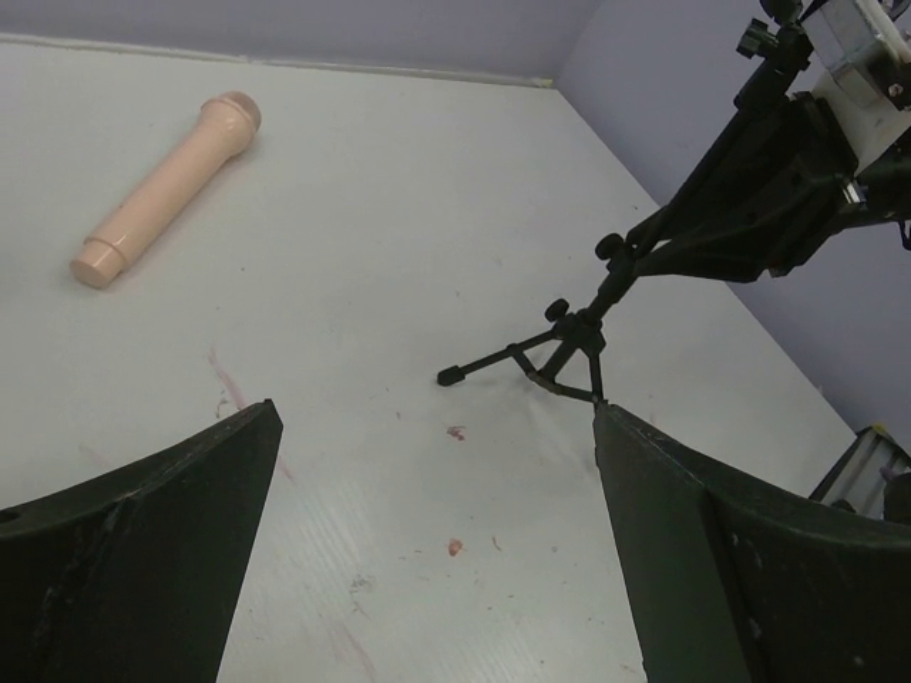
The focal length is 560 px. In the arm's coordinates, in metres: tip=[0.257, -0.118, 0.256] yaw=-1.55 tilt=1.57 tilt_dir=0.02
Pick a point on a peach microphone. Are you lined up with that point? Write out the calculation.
Peach microphone: pixel (229, 120)
Going straight down, the gripper lands at: (272, 627)
Gap right in the picture: about -0.126 m
Gap up in the picture: about 0.377 m
Picture right, in the arm's axes = (cos(yaw), sin(yaw)) = (cos(-1.55), sin(-1.55)) = (0.021, -1.000)
Picture up, in the arm's axes = (-sin(yaw), cos(yaw)) = (1.000, 0.021)
Move = gap right * picture right + gap up * picture up = -0.126 * (0.021, -1.000) + 0.377 * (1.000, 0.021) = (0.374, 0.134) m
Goal = tip + move = (0.257, -0.118) + (0.374, 0.134) = (0.631, 0.016) m
Length of the move = sqrt(0.374^2 + 0.134^2) = 0.397 m
Lined up (within 0.02 m)? 0.397 >= 0.02, so no
